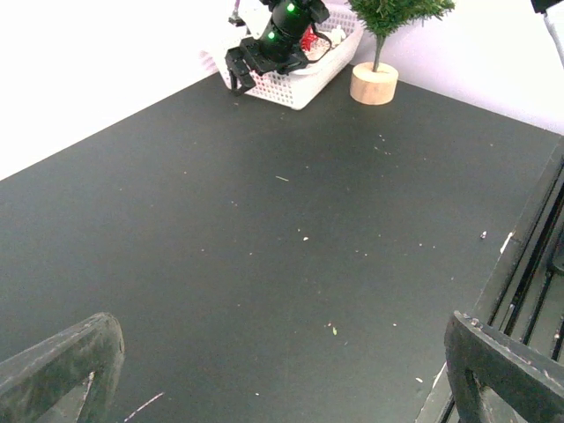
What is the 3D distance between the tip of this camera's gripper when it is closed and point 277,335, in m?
0.320

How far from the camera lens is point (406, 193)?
0.549m

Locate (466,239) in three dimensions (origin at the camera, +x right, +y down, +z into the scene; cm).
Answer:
(26.0, 3.6, 48.7)

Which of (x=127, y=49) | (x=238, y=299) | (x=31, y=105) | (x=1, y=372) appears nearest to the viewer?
(x=1, y=372)

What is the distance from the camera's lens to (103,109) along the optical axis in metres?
0.662

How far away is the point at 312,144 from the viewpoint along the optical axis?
63.4cm

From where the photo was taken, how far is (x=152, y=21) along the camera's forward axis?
2.139 feet

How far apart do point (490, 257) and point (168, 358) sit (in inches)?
16.88

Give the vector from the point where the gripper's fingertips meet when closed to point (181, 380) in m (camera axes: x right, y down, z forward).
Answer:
(-0.109, 0.144, 0.269)

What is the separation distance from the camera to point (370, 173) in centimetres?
58.2

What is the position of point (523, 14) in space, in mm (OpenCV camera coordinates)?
(446, -372, 637)

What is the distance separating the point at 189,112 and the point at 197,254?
1.201ft

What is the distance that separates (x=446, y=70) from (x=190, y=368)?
0.794 metres

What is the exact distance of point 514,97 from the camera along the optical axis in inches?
28.43

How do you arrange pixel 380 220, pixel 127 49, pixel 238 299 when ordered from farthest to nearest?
pixel 127 49 > pixel 380 220 > pixel 238 299

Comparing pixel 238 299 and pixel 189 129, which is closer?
pixel 238 299

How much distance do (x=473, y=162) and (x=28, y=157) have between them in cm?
77.8

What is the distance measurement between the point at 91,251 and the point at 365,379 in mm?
392

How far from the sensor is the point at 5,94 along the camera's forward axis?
0.530 metres

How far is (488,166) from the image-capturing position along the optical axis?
590 millimetres

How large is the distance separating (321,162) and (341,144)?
0.064m

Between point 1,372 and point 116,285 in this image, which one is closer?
point 1,372

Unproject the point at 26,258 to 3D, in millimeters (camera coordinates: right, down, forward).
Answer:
(-353, 61, 471)

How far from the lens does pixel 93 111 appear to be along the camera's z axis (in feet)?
2.130

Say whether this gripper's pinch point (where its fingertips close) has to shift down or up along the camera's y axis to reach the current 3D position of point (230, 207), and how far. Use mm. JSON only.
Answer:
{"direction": "up", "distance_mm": 43}

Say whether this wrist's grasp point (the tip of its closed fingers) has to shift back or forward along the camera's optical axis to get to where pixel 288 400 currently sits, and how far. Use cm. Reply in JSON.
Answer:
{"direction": "forward", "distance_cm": 25.6}
